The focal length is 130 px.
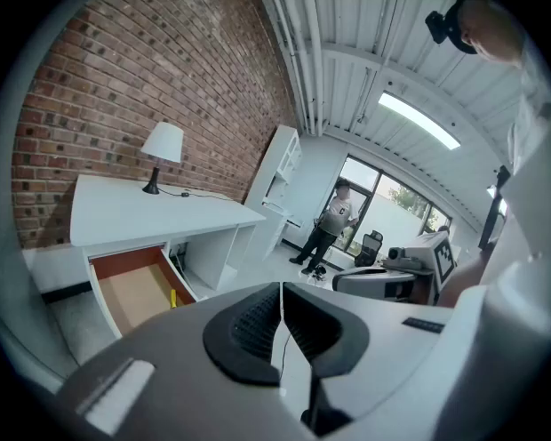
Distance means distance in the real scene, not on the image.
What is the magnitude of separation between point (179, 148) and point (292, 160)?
1920mm

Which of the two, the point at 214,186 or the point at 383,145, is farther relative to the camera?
the point at 383,145

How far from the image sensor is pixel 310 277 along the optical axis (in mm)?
2013

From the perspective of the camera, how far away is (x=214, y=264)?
1.047 metres

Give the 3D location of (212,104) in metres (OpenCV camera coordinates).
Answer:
(-0.491, -0.900, 0.796)

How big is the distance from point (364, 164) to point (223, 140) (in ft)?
10.233

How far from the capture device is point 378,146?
2.242 meters

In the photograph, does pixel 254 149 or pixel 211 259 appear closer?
pixel 211 259

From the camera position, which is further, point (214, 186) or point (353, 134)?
point (353, 134)

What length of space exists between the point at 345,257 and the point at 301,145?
2.720 meters

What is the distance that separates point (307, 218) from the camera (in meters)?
2.870

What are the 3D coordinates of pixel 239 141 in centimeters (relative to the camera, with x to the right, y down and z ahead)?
(-38.7, -84.0, 129.2)

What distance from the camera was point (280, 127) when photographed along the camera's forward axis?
1690 mm

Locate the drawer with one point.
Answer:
[133, 289]

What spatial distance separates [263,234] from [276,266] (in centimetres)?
54.3

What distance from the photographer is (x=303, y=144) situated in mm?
2773

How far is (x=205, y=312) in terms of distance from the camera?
0.190ft

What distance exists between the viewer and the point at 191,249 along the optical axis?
3.703 feet
